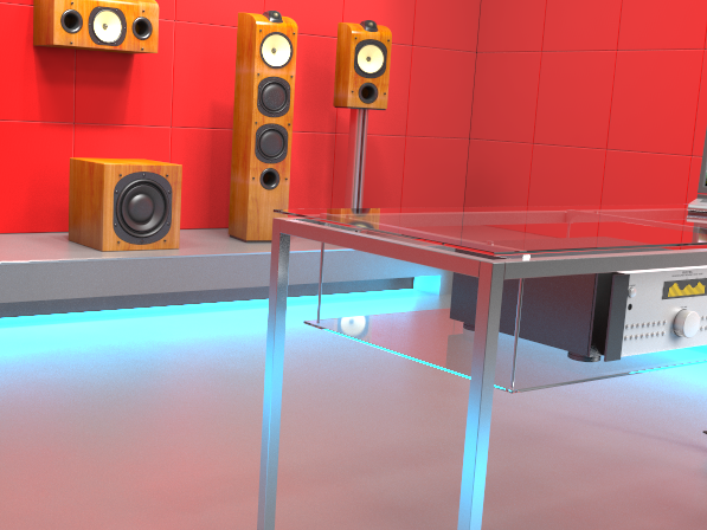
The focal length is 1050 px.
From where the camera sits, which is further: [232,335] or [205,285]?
[205,285]

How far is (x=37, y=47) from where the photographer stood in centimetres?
458

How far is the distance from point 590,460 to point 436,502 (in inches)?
22.8

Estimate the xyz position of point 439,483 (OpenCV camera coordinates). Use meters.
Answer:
(0.21, 0.53, 2.54)

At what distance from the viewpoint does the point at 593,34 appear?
5.56m

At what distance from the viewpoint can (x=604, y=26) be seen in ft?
18.1

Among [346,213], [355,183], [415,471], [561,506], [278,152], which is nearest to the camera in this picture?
[346,213]

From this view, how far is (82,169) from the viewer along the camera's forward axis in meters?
4.37

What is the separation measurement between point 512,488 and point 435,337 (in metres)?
0.80

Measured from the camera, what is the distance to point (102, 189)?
4227mm

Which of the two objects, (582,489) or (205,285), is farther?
(205,285)

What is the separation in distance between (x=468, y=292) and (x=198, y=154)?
340 centimetres

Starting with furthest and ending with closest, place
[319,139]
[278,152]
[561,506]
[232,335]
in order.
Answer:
[319,139]
[278,152]
[232,335]
[561,506]

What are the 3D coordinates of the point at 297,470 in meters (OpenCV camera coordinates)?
(-0.14, 0.50, 2.56)

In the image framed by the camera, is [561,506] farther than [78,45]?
No

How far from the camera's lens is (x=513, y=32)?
19.7 ft

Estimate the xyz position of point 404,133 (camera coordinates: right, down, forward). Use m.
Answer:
(0.28, -0.74, 5.97)

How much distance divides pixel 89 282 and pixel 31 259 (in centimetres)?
24

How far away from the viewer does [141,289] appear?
4194mm

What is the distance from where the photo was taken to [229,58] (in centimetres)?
519

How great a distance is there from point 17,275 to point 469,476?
274 cm

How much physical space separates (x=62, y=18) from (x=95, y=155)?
687 millimetres

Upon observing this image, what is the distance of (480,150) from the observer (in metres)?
6.23
